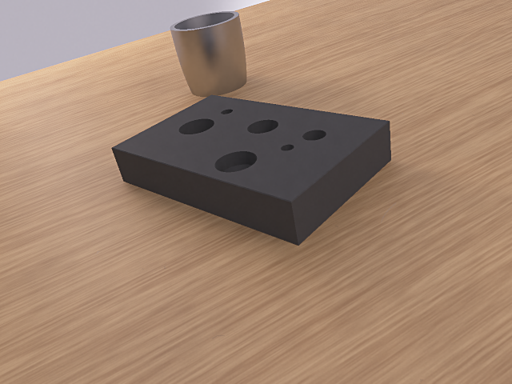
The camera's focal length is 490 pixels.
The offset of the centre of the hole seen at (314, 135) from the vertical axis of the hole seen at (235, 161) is 5.4 centimeters.
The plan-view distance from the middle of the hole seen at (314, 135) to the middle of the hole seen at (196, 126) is 9.4 centimeters.
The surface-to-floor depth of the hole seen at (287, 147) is 0.4 centimeters.
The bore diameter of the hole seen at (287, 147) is 0.9 centimeters.
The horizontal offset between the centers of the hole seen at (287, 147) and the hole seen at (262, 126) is 4.2 centimeters.
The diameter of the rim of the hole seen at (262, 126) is 2.2 centimeters.
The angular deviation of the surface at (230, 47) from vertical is 2°.
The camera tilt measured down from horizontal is 30°.
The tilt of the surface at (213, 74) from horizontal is 84°.
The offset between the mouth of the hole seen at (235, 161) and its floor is 1.0 centimeters.
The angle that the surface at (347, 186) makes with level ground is 90°.
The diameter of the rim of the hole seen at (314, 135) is 1.5 centimeters.
